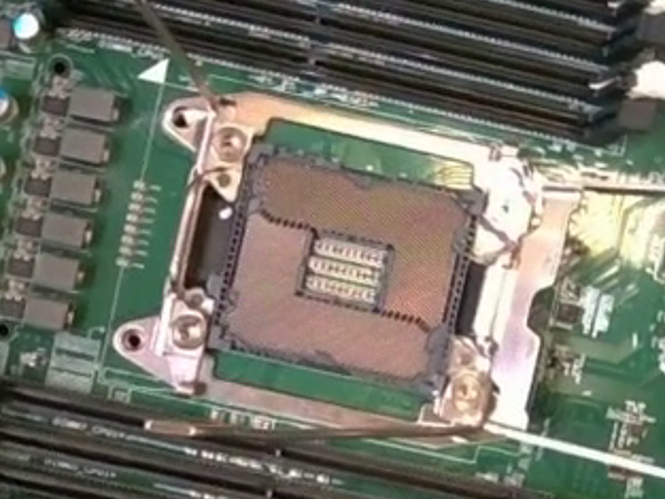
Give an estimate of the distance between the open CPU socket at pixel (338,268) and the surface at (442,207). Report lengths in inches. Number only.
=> 1.2
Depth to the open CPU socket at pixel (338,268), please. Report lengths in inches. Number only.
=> 8.3
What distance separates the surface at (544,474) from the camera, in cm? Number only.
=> 21.7
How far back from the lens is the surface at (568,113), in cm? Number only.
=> 21.9
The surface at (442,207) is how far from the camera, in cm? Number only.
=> 21.6
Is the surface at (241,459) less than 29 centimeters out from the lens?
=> Yep
